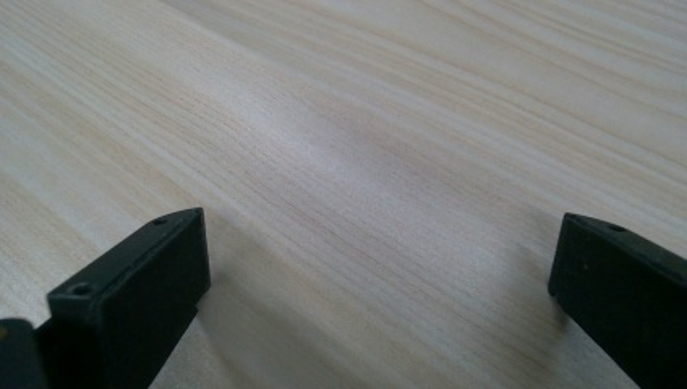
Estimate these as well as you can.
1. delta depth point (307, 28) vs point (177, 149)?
22 millimetres
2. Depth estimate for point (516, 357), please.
91 millimetres
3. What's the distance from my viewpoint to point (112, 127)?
118 millimetres
